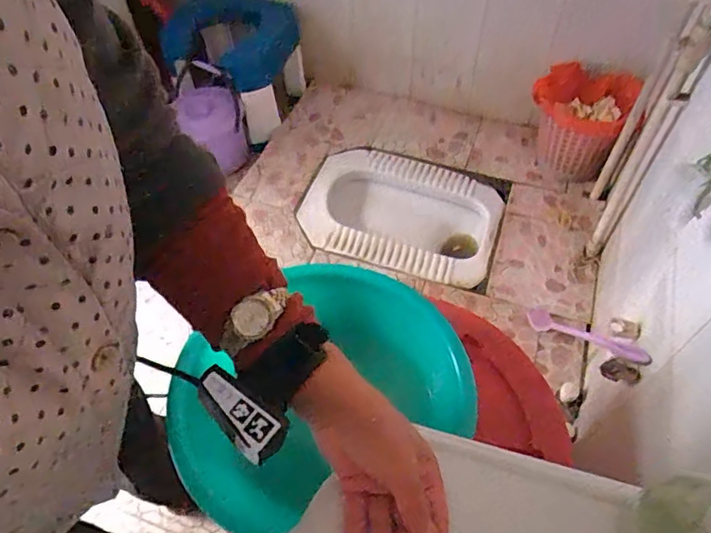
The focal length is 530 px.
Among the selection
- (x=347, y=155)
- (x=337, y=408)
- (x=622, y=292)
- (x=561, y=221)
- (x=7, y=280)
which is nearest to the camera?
(x=7, y=280)

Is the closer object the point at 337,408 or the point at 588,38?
the point at 337,408

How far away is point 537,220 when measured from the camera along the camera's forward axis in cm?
158.8

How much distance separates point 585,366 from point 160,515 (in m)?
1.03

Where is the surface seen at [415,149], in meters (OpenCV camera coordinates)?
(0.209, -0.403, 1.815)

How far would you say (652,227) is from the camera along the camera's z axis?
4.025ft

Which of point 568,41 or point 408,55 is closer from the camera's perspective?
point 568,41

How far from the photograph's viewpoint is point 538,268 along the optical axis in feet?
4.73

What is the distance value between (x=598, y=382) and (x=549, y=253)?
0.47 metres

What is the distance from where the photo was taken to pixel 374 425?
1.200 feet

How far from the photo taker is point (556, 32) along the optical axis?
1631 mm

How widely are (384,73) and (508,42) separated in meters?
0.44

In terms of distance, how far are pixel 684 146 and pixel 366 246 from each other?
0.81m

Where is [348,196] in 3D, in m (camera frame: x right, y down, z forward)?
(-0.019, -0.231, 1.736)

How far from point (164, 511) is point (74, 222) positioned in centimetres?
117.2

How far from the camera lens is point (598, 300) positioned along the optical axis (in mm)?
1361

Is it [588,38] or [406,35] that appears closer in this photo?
[588,38]

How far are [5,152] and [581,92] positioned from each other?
1.74 metres

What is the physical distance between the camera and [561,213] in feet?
5.16

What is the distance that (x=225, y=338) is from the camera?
38.7cm

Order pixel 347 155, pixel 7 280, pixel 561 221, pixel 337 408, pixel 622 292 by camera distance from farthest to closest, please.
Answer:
pixel 347 155 > pixel 561 221 > pixel 622 292 > pixel 337 408 > pixel 7 280

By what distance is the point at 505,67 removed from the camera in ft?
5.81

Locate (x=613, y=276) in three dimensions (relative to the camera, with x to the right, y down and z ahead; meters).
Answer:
(0.663, 0.027, 1.333)
